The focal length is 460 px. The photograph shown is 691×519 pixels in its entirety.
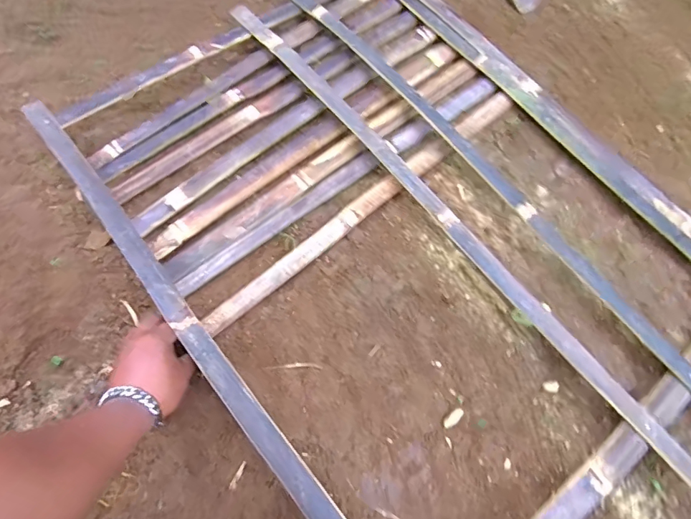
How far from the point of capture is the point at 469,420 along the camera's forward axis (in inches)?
22.35

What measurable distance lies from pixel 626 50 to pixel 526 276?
0.48 meters

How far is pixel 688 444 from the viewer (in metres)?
0.57

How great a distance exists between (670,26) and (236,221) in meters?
0.83

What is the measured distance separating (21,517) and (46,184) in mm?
524

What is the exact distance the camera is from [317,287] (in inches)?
24.53

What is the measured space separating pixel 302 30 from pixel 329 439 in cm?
64.4

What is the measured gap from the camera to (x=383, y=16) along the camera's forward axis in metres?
0.79

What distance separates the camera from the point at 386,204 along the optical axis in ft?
2.19

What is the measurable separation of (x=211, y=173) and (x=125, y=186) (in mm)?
123

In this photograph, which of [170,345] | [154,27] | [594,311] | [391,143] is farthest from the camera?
[154,27]

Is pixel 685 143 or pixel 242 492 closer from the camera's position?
pixel 242 492

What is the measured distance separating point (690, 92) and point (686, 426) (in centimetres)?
54.3

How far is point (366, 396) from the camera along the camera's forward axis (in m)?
0.57

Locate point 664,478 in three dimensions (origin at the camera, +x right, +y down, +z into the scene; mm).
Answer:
(388, 267, 556)

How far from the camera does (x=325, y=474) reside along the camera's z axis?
54.8 cm

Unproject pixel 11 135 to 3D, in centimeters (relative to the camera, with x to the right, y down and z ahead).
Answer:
(-50.9, -19.0, 69.6)

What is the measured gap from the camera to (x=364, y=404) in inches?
22.55

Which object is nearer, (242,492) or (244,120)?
(242,492)

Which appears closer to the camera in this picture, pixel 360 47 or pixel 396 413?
pixel 396 413

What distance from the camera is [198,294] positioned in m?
0.62

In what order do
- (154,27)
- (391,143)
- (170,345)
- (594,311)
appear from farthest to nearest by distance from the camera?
(154,27), (391,143), (594,311), (170,345)

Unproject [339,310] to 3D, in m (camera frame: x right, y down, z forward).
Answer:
(-0.008, 0.069, 0.613)
